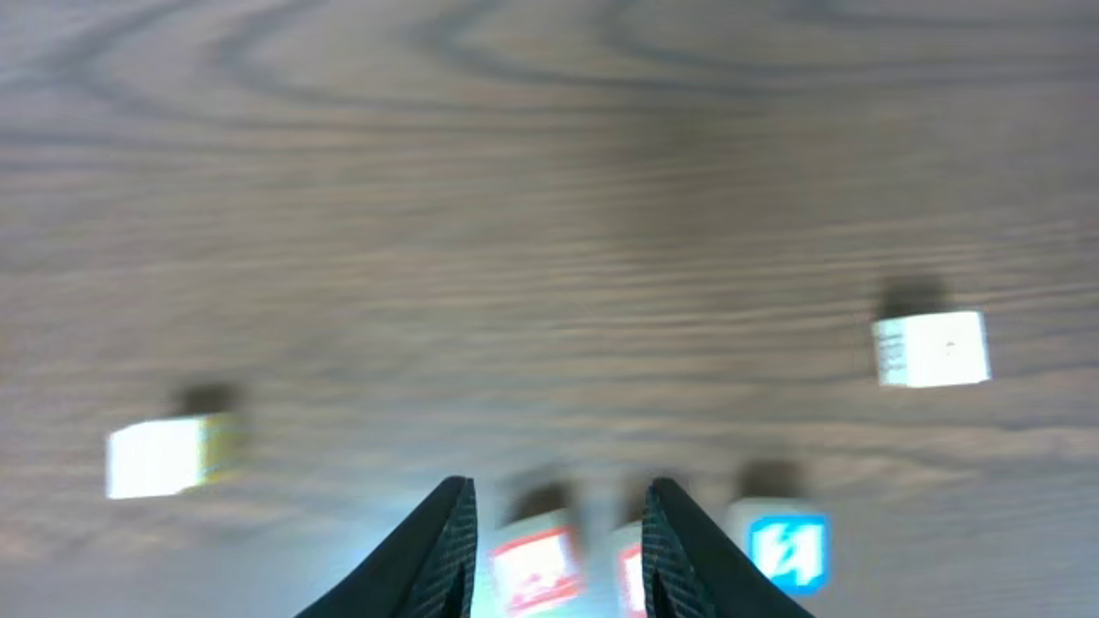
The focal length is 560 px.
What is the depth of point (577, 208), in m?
0.283
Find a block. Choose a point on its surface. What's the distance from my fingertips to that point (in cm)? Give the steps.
Where the fingertips would meet: at (548, 507), depth: about 9.5 cm
Block: at (933, 349), depth: about 24.1 cm
Ahead = object depth - fingertip depth = 24.1 - 9.5 = 14.6 cm
Right of the fingertips: about 16.7 cm
Down from the fingertips: about -1.7 cm
Distance = sqrt(ahead^2 + right^2 + down^2) = sqrt(14.6^2 + 16.7^2 + (-1.7)^2) = 22.2 cm
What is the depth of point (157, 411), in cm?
27.9
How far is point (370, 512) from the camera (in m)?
0.271
